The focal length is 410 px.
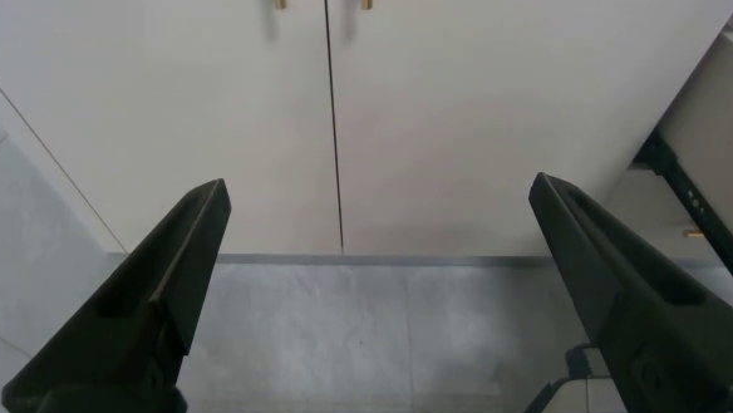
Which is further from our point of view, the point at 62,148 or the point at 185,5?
the point at 62,148

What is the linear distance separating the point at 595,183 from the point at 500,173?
0.143 m

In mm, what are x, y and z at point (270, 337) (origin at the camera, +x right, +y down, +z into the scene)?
(-175, 238, 742)

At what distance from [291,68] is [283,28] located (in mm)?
44

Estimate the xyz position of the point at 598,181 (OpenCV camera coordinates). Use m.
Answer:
(0.325, -0.035, 0.586)

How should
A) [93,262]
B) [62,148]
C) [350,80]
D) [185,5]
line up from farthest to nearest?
[93,262] > [62,148] > [350,80] > [185,5]

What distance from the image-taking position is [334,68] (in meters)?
0.446

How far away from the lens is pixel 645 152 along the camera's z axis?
57.5 centimetres

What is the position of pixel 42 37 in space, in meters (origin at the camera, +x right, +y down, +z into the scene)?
(-0.350, -0.183, 0.427)

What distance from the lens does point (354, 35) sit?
421mm

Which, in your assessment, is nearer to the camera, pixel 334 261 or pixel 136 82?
pixel 136 82

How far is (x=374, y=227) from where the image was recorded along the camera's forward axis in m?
0.658

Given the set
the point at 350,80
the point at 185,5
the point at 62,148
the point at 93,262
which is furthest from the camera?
the point at 93,262

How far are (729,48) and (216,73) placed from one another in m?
0.561

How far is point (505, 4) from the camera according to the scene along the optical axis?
404 millimetres

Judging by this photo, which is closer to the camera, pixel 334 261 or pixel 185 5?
pixel 185 5

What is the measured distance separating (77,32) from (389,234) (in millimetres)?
483

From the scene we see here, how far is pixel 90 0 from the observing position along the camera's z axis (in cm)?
39.6

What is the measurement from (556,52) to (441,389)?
0.548 m

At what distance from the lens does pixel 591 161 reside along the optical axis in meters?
0.556

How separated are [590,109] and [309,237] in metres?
0.435

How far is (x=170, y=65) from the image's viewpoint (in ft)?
1.464

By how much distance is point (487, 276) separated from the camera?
0.829m
